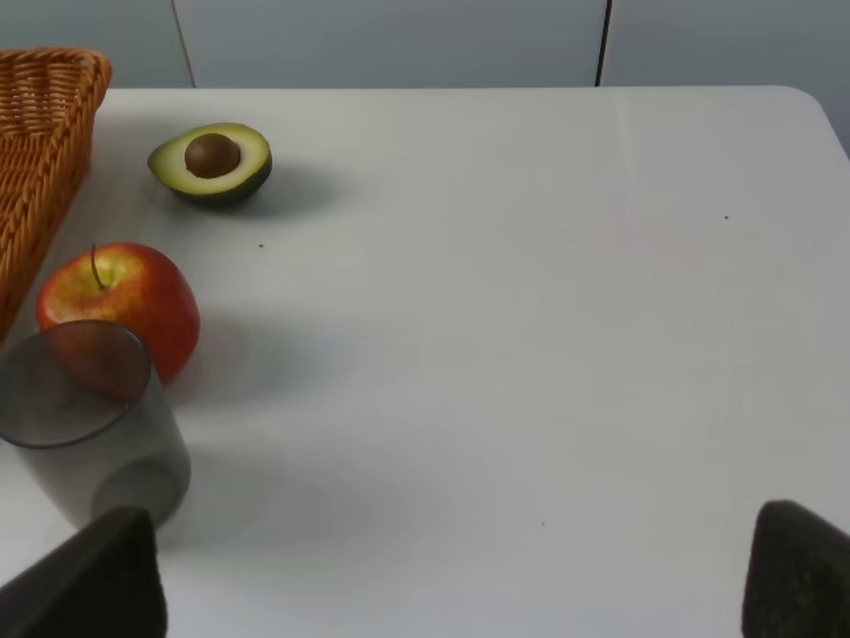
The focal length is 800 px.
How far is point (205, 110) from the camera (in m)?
0.646
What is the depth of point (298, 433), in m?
0.440
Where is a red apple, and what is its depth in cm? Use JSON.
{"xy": [121, 301], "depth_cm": 41.4}
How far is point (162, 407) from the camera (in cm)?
36.8
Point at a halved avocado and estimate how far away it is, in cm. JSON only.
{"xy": [210, 162], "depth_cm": 54.1}
